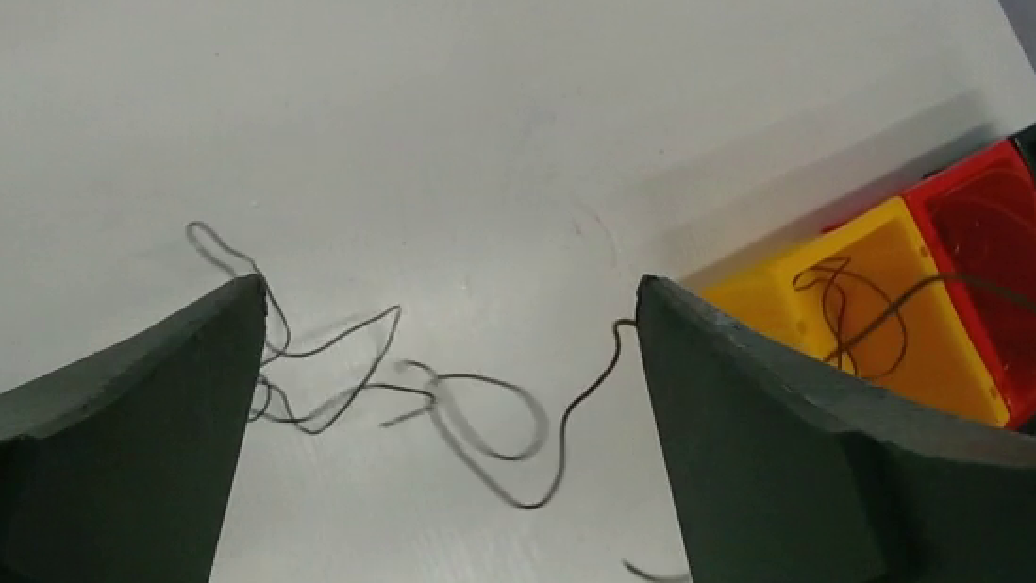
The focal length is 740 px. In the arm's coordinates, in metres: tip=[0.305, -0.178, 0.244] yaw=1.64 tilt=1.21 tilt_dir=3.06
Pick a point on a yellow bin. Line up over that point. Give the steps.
Yellow bin: at (789, 299)
Going straight down, the gripper lands at: (281, 373)
Gap right in the image ≈ 0.245 m
Gap up in the image ≈ 0.037 m
Image right, in the arm's axes = (cos(yaw), sin(yaw)) = (cos(1.64), sin(1.64)) = (-0.069, 0.998)
Image up, in the arm's axes = (-sin(yaw), cos(yaw)) = (-0.998, -0.069)
Move = gap right × image right + gap up × image up = 0.245 × (-0.069, 0.998) + 0.037 × (-0.998, -0.069) = (-0.054, 0.242) m
Goal = tip + move = (0.305, -0.178) + (-0.054, 0.242) = (0.251, 0.064) m
Distance to move = √((-0.054)² + 0.242²) = 0.248 m
Already lined up (within 0.02 m)? 0.248 ≥ 0.02, so no
